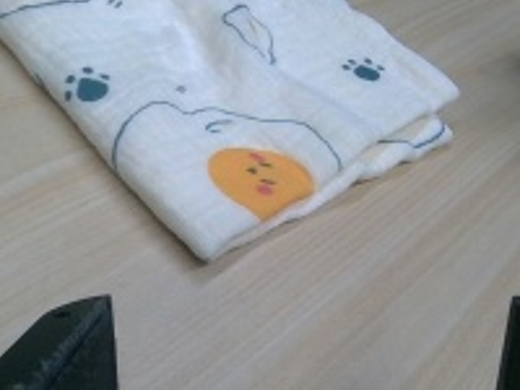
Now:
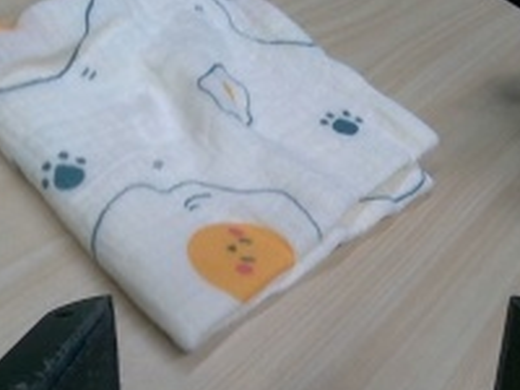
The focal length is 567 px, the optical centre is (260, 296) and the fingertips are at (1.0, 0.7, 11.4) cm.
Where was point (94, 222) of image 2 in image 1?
[116, 132]
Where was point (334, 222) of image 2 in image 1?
[354, 155]
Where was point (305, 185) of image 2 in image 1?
[327, 119]
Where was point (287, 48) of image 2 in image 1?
out of view
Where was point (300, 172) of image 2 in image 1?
[322, 107]
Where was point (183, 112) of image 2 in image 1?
[207, 46]
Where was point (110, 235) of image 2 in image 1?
[131, 144]
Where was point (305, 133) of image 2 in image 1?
[327, 76]
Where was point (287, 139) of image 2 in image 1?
[309, 79]
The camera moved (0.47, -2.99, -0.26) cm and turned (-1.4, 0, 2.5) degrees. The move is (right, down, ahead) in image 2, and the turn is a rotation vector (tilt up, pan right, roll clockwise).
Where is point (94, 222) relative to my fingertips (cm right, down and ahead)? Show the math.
Same point in image 1: (116, 132)
Lens distortion: small
With the camera's turn undone = (116, 132) rotated by (1.4, 0, -2.5) degrees = (108, 123)
Parallax in y = 123 - 222 = -99 px
Pixels from centre = 123 - 296 = -173 px
Depth = (focal length * move down - pixels from centre * move ahead) / parallax = (567 * (-2.99) - (-173) * (-0.26)) / (-99) = (-1695.33 - 44.98) / (-99) = -1740.31 / (-99) = 17.6 cm
Right of the camera = (x - centre x) * depth / focal length = (94 - 260) * 17.6 / 567 = -5.2 cm
Down from the camera = (y - centre y) * depth / focal length = (222 - 296) * 17.6 / 567 = -2.3 cm
From the fingertips = (right, down, depth) - fingertips = (-5.2, -2.3, 17.6) - (1.0, 0.7, 11.4) = (-6.2, -3.0, 6.2) cm
Is that point where the fingertips would close? no
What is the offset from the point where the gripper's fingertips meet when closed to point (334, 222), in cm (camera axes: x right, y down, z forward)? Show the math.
Same point in image 1: (354, 155)
Lens distortion: small
With the camera's turn undone = (354, 155) rotated by (1.4, 0, -2.5) degrees = (348, 136)
Parallax in y = 136 - 222 = -86 px
Pixels from centre = 136 - 296 = -160 px
Depth = (focal length * move down - pixels from centre * move ahead) / parallax = (567 * (-2.99) - (-160) * (-0.26)) / (-86) = (-1695.33 - 41.6) / (-86) = -1736.93 / (-86) = 20.2 cm
Right of the camera = (x - centre x) * depth / focal length = (334 - 260) * 20.2 / 567 = 2.6 cm
Down from the camera = (y - centre y) * depth / focal length = (222 - 296) * 20.2 / 567 = -2.6 cm
From the fingertips = (right, down, depth) - fingertips = (2.6, -2.6, 20.2) - (1.0, 0.7, 11.4) = (1.6, -3.3, 8.8) cm
Is that point where the fingertips would close? no
